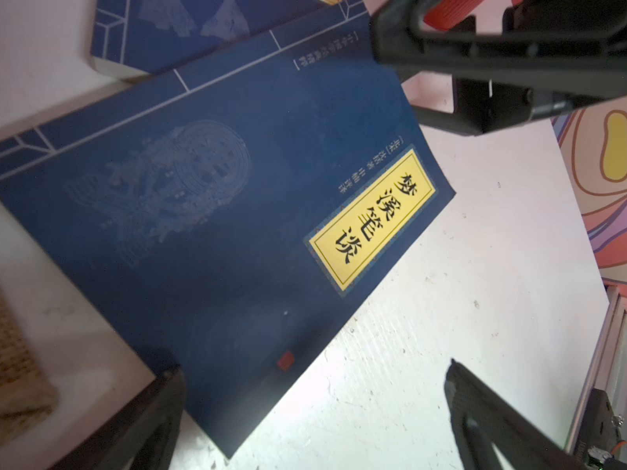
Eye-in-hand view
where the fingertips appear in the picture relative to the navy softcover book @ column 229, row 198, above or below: below
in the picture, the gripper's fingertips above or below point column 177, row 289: below
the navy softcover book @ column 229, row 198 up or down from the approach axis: up
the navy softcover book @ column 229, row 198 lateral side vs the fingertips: left
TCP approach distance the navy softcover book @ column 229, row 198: 44 millimeters
